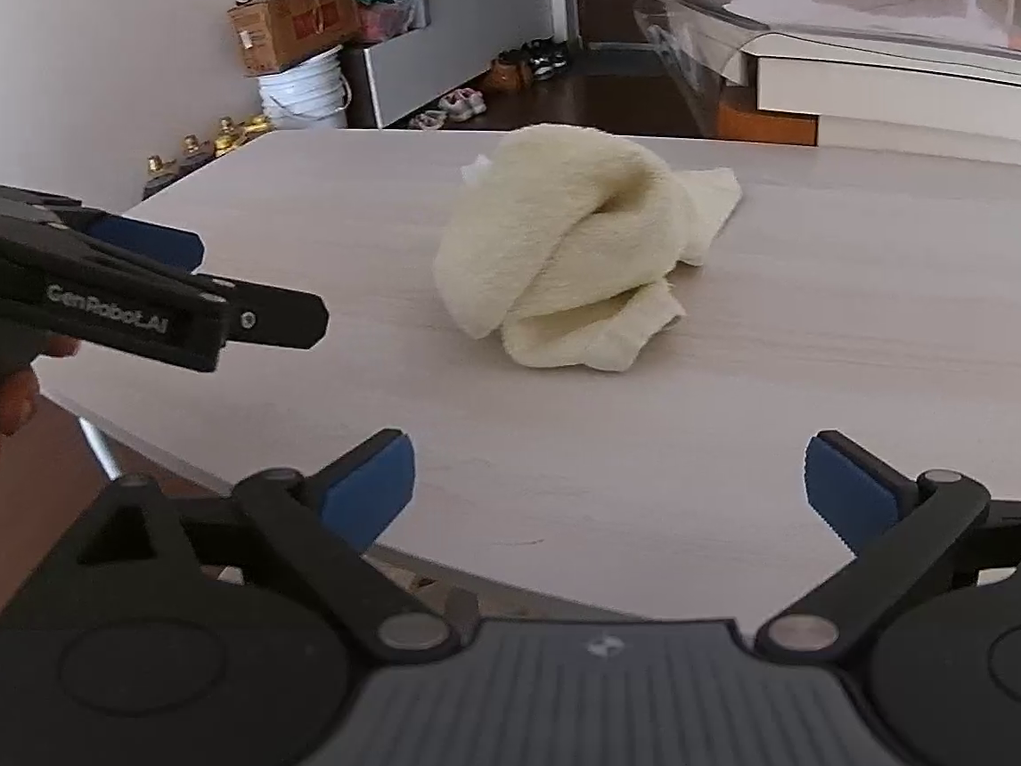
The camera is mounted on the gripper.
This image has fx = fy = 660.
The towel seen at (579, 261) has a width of 9 cm.
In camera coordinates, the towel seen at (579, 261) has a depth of 25 cm.
